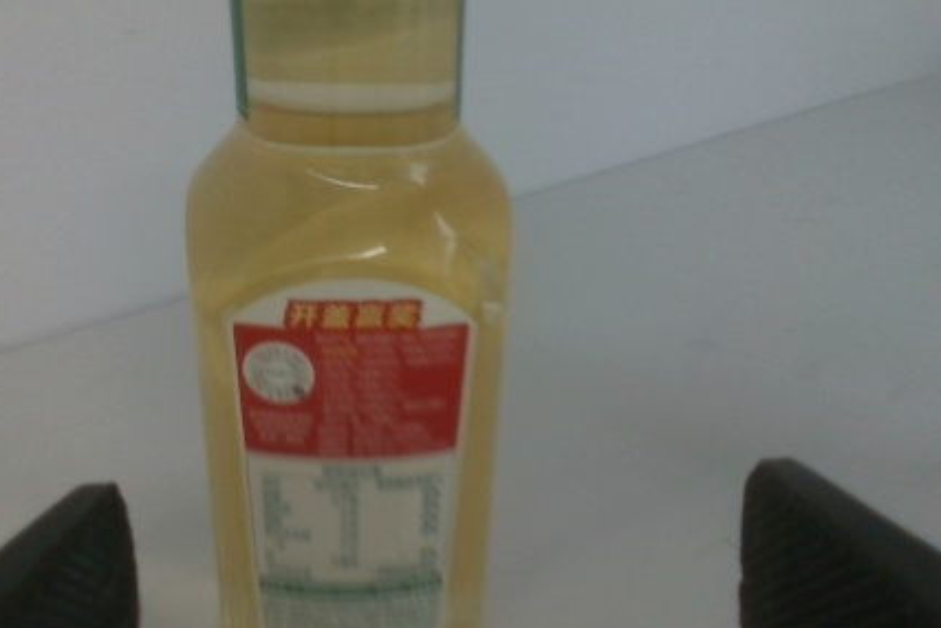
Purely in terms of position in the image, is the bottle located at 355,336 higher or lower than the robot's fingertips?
The bottle located at 355,336 is higher in the image.
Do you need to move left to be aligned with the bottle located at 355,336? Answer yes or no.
yes
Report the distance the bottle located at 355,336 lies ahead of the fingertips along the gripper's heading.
Roughly 61 mm ahead of the tips.
